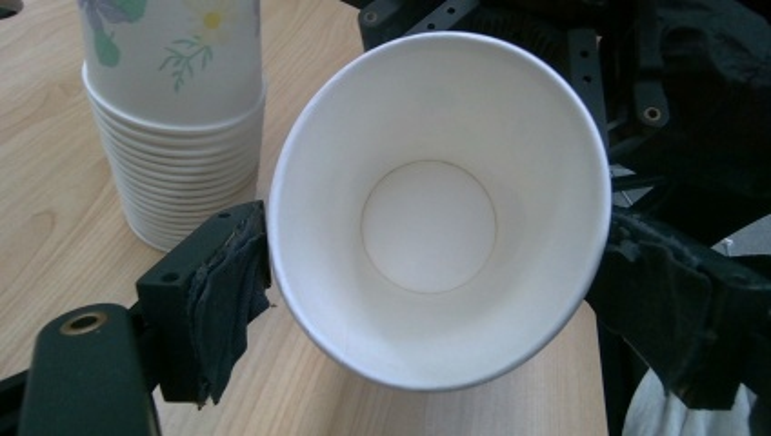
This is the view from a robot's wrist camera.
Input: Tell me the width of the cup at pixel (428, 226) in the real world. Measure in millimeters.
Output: That'd be about 69 millimeters.
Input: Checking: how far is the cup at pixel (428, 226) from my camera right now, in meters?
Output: Approximately 0.128 meters.
